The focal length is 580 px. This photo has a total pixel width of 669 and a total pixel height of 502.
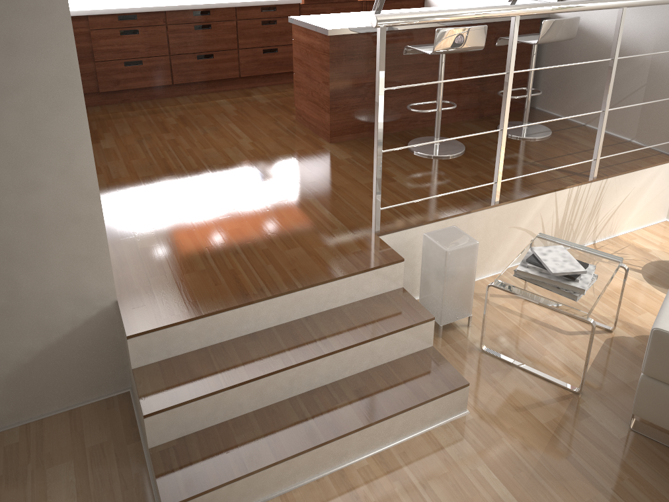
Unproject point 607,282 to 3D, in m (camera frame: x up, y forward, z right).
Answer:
(-0.13, 2.59, 1.20)

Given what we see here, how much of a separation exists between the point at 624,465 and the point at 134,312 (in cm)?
192

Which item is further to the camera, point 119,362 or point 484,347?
point 484,347

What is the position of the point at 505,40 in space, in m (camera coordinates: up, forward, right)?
(1.49, 3.96, 1.23)

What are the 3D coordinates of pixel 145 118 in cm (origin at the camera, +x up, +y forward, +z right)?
(105, 449, -150)

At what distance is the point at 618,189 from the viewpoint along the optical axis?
141 inches

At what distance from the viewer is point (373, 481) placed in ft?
7.30

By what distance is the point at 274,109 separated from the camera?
469cm

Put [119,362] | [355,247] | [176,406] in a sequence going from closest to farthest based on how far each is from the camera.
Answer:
[176,406] < [119,362] < [355,247]

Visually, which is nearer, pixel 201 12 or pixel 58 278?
pixel 58 278

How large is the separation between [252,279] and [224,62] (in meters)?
3.18

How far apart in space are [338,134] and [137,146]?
1390 mm

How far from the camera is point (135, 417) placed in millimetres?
2477

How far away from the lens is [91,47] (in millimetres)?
4532

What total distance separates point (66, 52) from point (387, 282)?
1608 mm

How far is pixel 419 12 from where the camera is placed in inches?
94.7

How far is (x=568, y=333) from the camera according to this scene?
2.93 metres

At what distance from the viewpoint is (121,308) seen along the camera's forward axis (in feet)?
7.67

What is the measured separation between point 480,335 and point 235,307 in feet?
4.09

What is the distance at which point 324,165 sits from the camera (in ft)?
11.9

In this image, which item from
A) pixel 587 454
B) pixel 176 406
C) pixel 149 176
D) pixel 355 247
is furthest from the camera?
pixel 149 176

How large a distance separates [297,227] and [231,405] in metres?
0.98

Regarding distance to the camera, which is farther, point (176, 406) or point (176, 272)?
point (176, 272)
